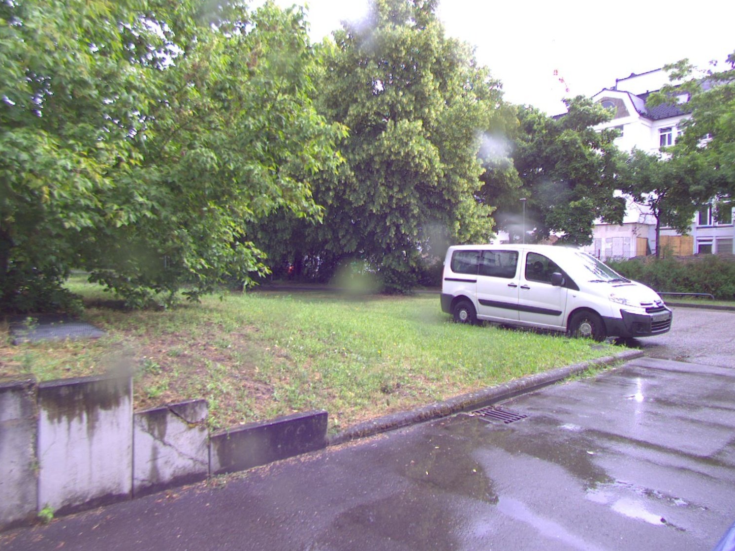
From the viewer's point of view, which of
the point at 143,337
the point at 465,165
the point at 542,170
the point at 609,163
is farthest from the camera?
the point at 542,170

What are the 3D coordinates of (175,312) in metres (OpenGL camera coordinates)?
(-2.68, -0.49, -6.83)

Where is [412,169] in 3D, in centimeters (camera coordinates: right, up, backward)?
(169, 381, -1828)

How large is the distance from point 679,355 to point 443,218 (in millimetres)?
11459

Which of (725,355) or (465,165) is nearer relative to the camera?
(725,355)

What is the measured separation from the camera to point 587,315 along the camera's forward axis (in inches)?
358

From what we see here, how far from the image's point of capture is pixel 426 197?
61.9 ft

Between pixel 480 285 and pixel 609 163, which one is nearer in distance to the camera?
pixel 480 285

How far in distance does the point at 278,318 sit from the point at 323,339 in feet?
3.98

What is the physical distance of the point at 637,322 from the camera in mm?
8527

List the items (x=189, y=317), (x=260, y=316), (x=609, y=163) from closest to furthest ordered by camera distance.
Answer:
(x=189, y=317)
(x=260, y=316)
(x=609, y=163)

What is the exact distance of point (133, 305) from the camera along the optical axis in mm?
6595

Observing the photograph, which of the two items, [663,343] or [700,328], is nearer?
[663,343]

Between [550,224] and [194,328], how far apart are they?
73.8 feet

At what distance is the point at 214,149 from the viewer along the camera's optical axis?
5384mm

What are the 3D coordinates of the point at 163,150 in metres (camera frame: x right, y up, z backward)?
(-3.24, 1.91, -7.73)

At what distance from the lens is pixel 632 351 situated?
25.1 ft

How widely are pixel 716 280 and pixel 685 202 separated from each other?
6.27 metres

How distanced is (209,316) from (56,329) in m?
2.35

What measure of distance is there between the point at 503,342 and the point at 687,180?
65.4 feet

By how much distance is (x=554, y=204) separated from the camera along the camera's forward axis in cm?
2514

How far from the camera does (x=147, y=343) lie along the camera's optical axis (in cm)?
458

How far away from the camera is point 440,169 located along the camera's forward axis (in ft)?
55.7
